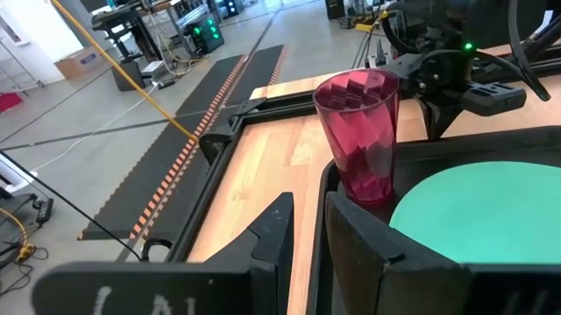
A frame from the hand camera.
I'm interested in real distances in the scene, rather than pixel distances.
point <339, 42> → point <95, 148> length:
111 inches
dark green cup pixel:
no dark green cup in view
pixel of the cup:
<361, 131>
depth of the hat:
no hat in this image
